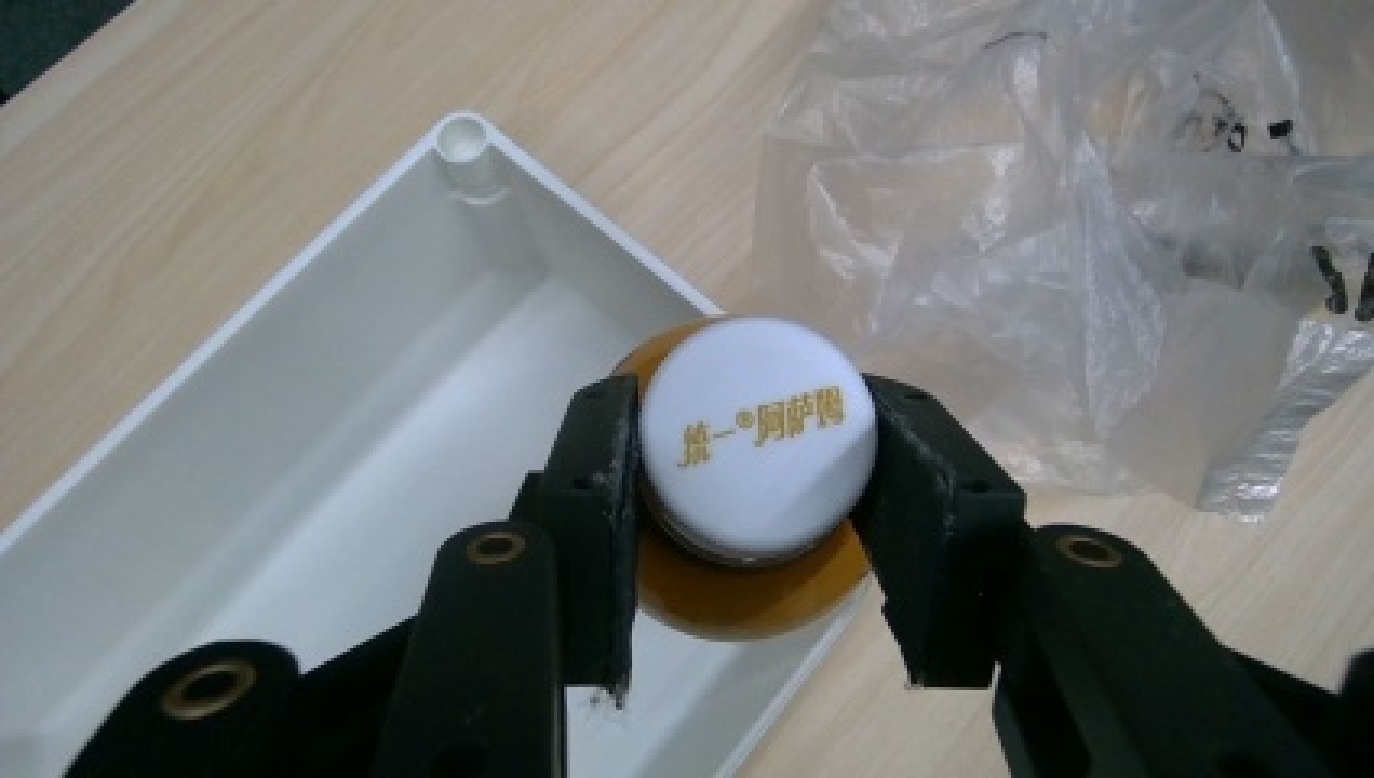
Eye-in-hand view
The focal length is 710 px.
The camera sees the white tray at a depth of 28.7 cm.
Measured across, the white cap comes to 3.1 cm.
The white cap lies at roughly 9.3 cm from the camera.
